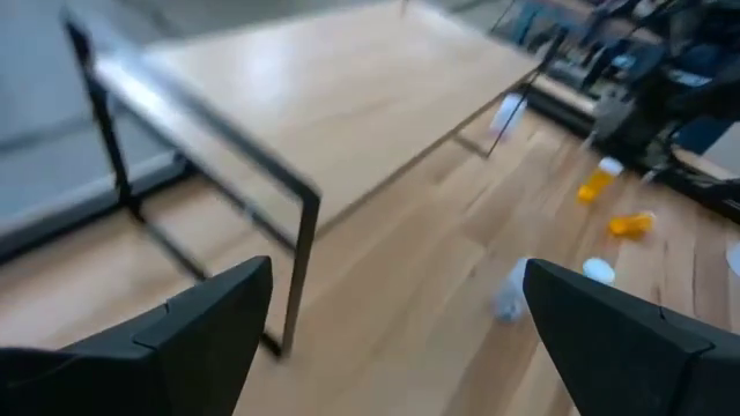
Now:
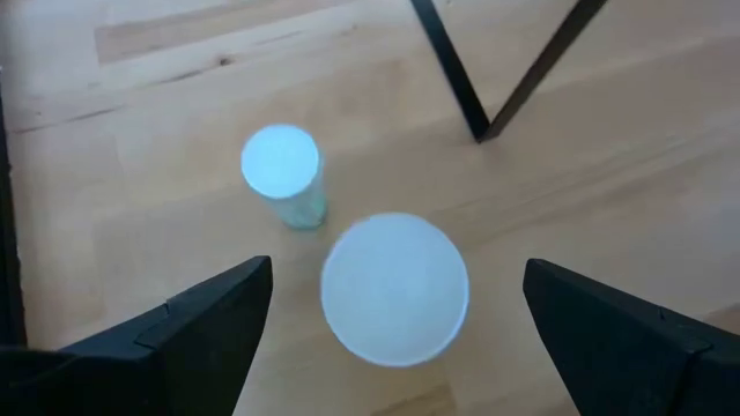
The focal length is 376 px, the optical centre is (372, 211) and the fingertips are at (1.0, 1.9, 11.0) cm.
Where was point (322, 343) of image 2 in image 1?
out of view
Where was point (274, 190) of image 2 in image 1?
out of view
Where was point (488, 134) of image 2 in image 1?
[283, 355]
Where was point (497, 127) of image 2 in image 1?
[287, 346]
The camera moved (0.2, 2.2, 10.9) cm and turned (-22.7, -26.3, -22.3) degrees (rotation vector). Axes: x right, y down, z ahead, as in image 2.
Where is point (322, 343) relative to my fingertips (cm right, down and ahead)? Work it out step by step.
Match in image 1: out of view, so can't triangulate
Depth by eye: about 18.0 cm
Right of the camera = (x - centre x) * depth / focal length = (322 - 372) * 18.0 / 376 = -2.4 cm
Down from the camera = (y - centre y) * depth / focal length = (343 - 211) * 18.0 / 376 = 6.3 cm
Offset = (right, down, depth) - fingertips = (-2.4, 6.3, 18.0) - (1.0, 1.9, 11.0) = (-3.4, 4.4, 7.0) cm
Would the fingertips close on that exact spot? no
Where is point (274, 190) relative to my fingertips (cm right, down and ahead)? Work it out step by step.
Match in image 1: out of view, so can't triangulate
Depth by eye: about 13.0 cm
Right of the camera = (x - centre x) * depth / focal length = (274 - 372) * 13.0 / 376 = -3.4 cm
Down from the camera = (y - centre y) * depth / focal length = (190 - 211) * 13.0 / 376 = -0.7 cm
Offset = (right, down, depth) - fingertips = (-3.4, -0.7, 13.0) - (1.0, 1.9, 11.0) = (-4.4, -2.6, 2.0) cm
Would the fingertips close on that exact spot? no
